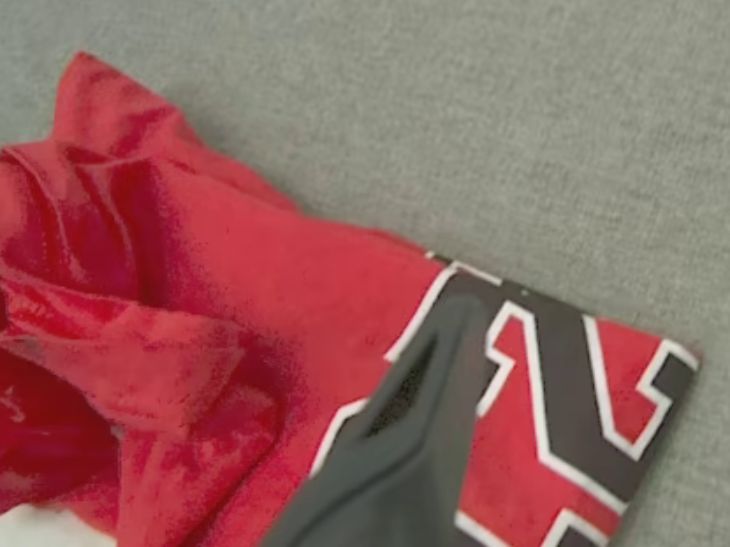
pixel (x=9, y=451)-pixel (x=192, y=433) closer to camera: Pixel (x=192, y=433)
depth to pixel (x=132, y=247): 10.3 inches
more distant of pixel (x=699, y=438) / pixel (x=41, y=153): Pixel (x=41, y=153)
pixel (x=211, y=438) camera distance: 8.8 inches
3D distance between pixel (x=132, y=247) and pixel (x=365, y=203): 2.5 inches
pixel (x=365, y=203) z distance from camera: 10.6 inches
3D distance between pixel (x=192, y=433) and pixel (x=699, y=438): 4.7 inches
